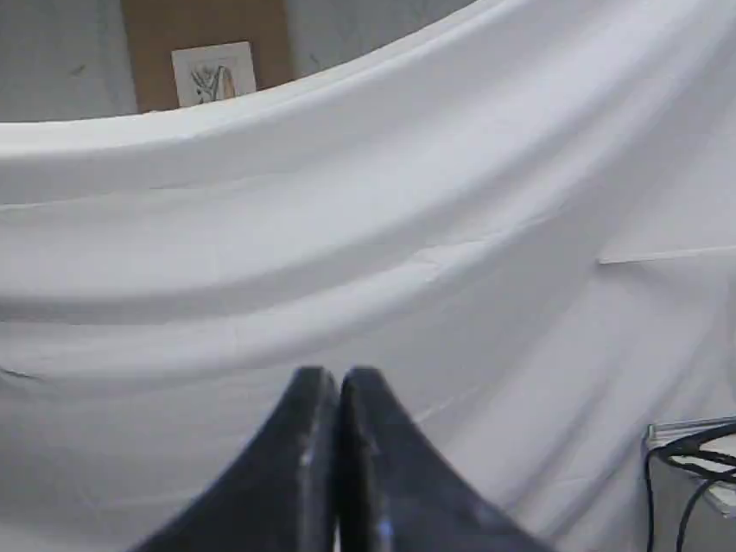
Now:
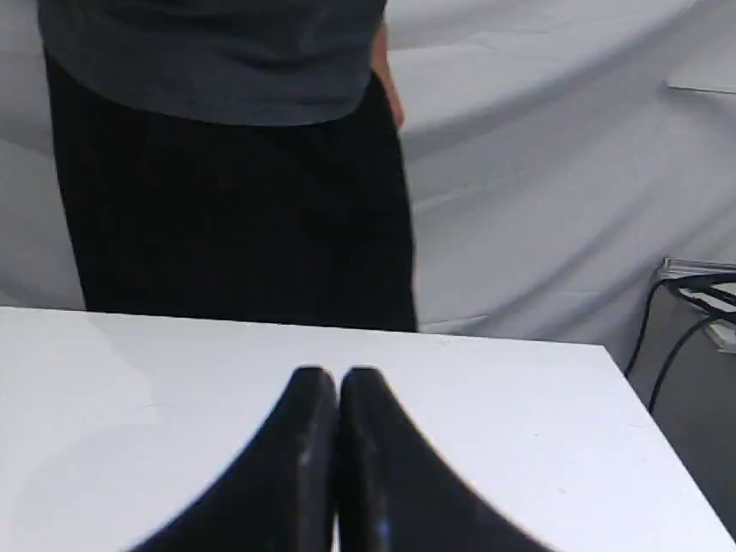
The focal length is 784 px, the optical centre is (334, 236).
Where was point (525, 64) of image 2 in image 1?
[464, 270]
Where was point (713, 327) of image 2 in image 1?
[712, 492]
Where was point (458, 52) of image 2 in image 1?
[400, 272]
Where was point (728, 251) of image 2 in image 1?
[707, 407]
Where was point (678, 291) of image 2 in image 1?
[670, 459]
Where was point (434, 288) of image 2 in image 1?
hidden
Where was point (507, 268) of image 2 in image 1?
[499, 468]
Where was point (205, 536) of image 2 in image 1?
on the gripper
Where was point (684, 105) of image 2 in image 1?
[620, 279]
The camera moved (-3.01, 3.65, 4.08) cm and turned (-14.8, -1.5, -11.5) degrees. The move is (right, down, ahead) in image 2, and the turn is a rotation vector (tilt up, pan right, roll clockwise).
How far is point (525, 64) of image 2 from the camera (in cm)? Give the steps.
Same point in image 1: (464, 270)
Lens distortion: small
With the camera's turn undone = (464, 270) rotated by (14.8, 1.5, 11.5) degrees = (499, 94)
Parallax in y = 94 − 64 = 30 px
Pixels from centre = 94 − 236 = -142 px
Depth = (focal length × move down − pixels from centre × move ahead) / parallax = (784 × 3.65 − (-142) × 4.08) / 30 = (2861.6 − (-579.36)) / 30 = 3440.96 / 30 = 114.7 cm
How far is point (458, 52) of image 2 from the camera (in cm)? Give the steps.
Same point in image 1: (400, 272)
Lens distortion: small
With the camera's turn undone = (400, 272) rotated by (14.8, 1.5, 11.5) degrees = (434, 83)
Parallax in y = 83 − 52 = 31 px
Pixels from centre = 83 − 236 = -153 px
Depth = (focal length × move down − pixels from centre × move ahead) / parallax = (784 × 3.65 − (-153) × 4.08) / 31 = (2861.6 − (-624.24)) / 31 = 3485.84 / 31 = 112.4 cm
